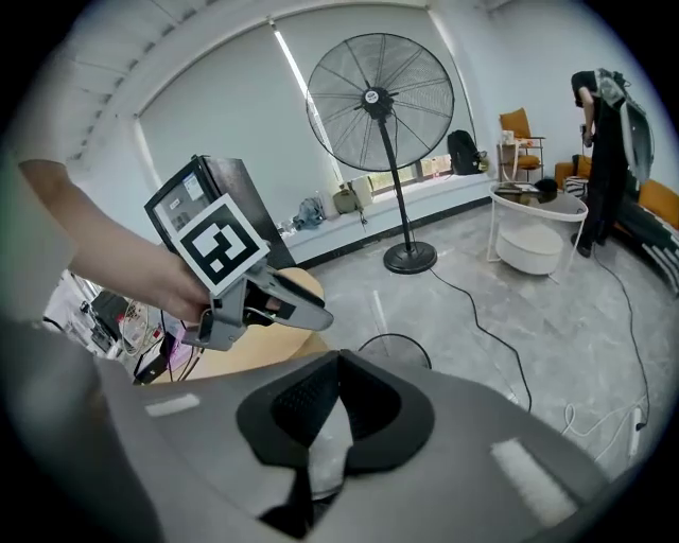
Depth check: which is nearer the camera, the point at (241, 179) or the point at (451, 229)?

The point at (241, 179).

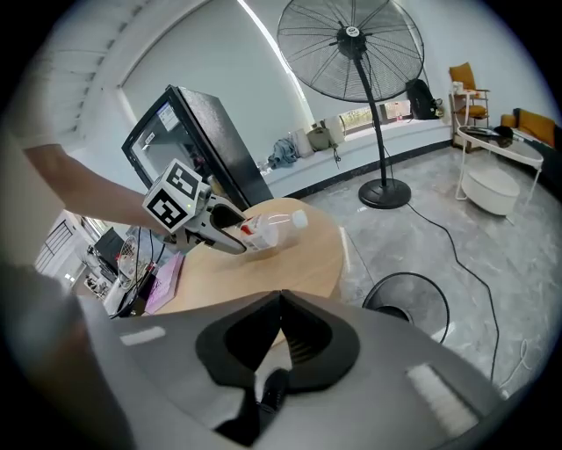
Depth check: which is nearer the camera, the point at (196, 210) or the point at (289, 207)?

The point at (196, 210).

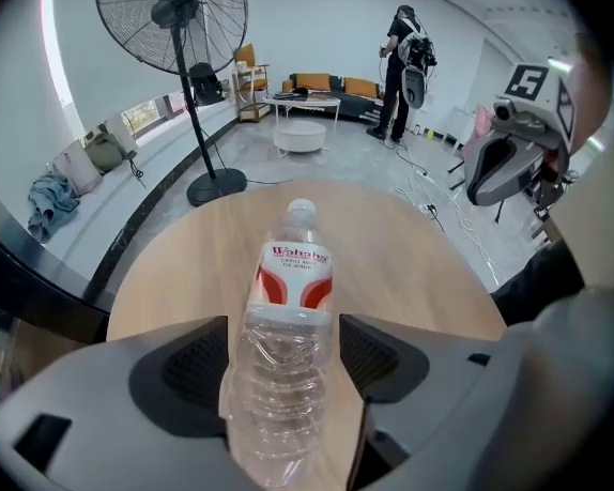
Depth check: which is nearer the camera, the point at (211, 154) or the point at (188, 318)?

The point at (188, 318).

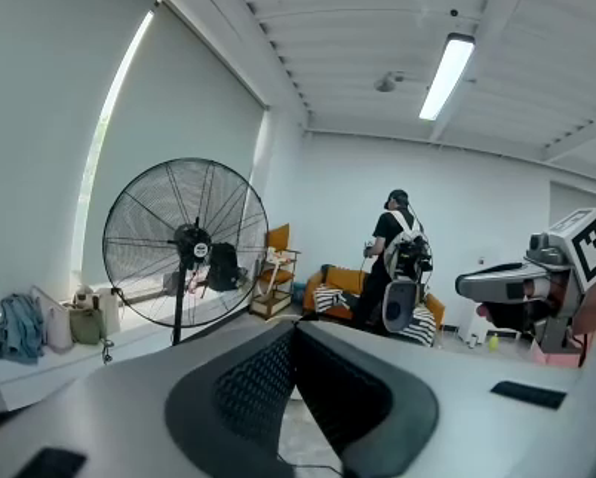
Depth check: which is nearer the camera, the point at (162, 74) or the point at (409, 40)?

The point at (162, 74).

